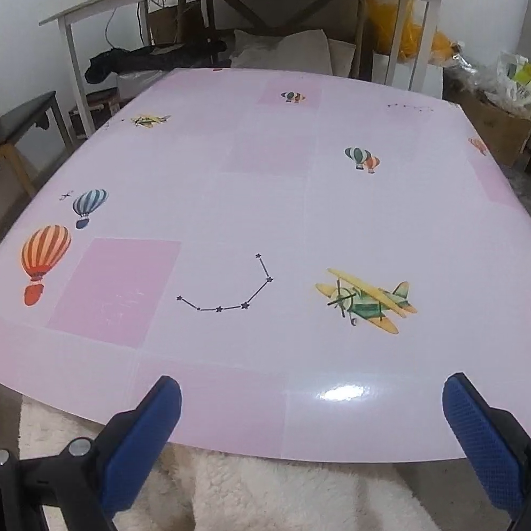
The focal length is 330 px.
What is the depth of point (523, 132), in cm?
118.3
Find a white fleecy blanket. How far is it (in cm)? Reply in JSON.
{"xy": [301, 526], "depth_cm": 14.7}
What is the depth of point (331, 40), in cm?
109.6
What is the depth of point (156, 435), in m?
0.085
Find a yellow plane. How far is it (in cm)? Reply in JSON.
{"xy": [365, 299], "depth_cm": 23.1}
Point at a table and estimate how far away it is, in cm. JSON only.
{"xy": [258, 216], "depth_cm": 27.6}
